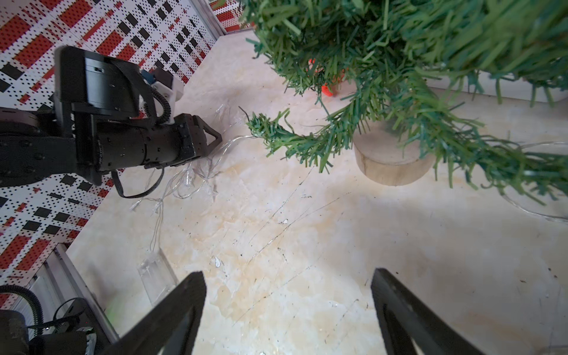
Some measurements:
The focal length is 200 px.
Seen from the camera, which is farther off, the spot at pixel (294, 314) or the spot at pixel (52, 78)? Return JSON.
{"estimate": "spot at pixel (52, 78)"}
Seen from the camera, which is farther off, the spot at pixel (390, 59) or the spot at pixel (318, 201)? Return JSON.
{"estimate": "spot at pixel (318, 201)"}
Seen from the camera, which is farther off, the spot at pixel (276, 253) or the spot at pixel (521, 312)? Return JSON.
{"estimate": "spot at pixel (276, 253)"}
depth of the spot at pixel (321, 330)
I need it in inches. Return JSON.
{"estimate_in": 8.4}
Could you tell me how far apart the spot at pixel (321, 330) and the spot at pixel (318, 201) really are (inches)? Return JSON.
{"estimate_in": 5.5}
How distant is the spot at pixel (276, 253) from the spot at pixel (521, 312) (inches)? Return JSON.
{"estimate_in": 9.3}
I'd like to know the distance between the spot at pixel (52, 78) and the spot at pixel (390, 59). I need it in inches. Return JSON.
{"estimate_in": 25.9}
